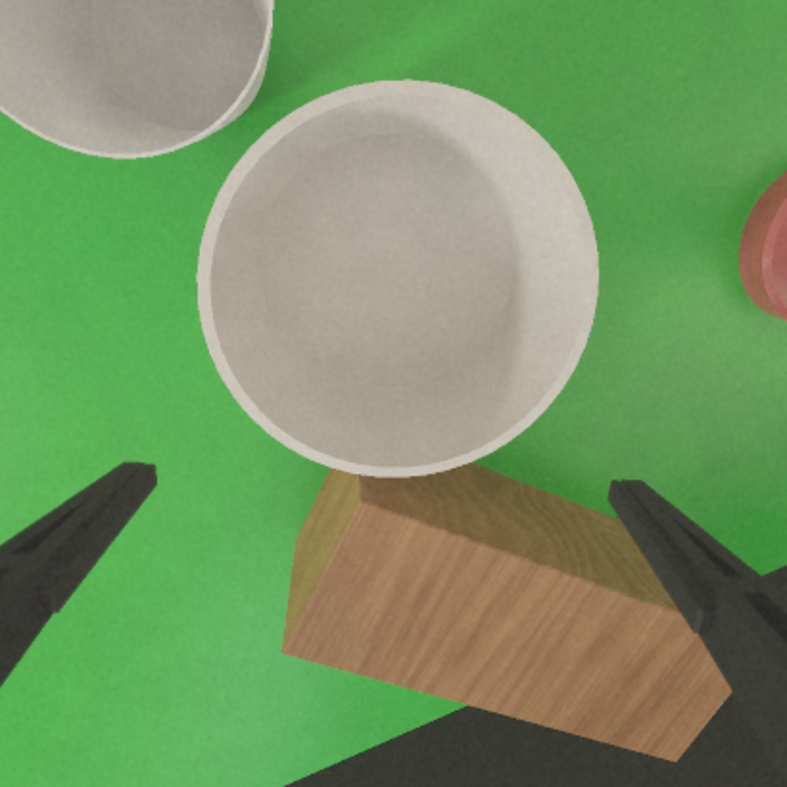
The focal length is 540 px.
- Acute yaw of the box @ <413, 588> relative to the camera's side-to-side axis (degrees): 25°
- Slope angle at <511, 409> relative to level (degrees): 88°
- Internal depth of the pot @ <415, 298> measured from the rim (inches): 2.7 inches
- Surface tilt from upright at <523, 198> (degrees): 9°
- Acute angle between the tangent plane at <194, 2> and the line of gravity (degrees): 90°
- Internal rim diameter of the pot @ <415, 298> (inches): 5.6 inches
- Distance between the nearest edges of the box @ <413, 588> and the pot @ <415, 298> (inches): 0.3 inches
